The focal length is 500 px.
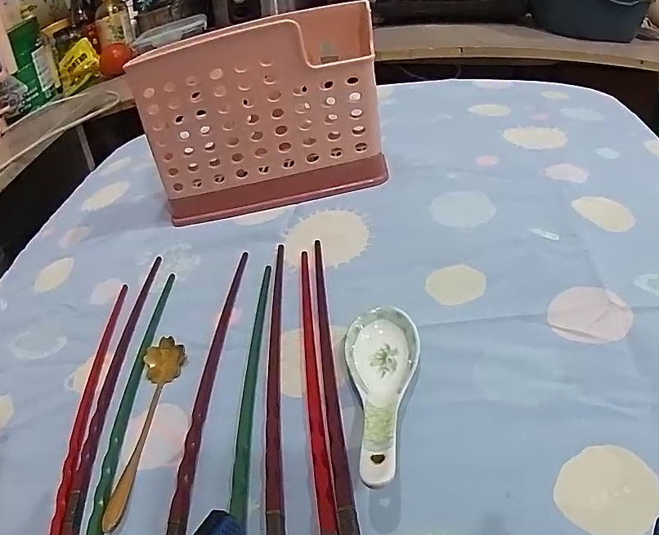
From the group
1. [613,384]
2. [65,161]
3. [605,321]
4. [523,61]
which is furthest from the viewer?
[65,161]

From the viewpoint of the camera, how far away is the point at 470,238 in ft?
1.06

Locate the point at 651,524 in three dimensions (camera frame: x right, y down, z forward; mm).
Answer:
(126, 100, 152)

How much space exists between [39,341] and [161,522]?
209mm

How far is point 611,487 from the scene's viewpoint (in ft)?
0.56

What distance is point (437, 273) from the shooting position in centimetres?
30.2

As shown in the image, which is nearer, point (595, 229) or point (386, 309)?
point (386, 309)

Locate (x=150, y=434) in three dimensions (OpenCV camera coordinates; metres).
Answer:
(-0.099, 0.082, 0.249)

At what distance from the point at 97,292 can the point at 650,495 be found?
0.39 m

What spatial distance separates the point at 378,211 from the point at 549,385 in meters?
0.19

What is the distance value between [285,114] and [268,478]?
0.26m

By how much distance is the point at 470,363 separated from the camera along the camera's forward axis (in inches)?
9.50

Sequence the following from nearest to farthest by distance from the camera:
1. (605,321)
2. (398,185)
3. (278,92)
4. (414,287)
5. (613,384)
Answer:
1. (613,384)
2. (605,321)
3. (414,287)
4. (278,92)
5. (398,185)

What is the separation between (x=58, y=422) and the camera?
271 millimetres

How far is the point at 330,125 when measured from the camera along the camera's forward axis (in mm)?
378

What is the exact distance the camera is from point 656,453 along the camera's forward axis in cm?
17.7

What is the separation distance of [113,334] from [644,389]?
32.4 centimetres

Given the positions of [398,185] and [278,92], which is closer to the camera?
[278,92]

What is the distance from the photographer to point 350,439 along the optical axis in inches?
8.72

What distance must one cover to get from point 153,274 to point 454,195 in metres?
0.23

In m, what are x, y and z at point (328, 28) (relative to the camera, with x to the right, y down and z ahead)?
(-0.011, -0.197, 0.387)

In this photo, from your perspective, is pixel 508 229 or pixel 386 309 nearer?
pixel 386 309

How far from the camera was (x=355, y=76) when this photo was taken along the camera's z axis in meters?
0.36
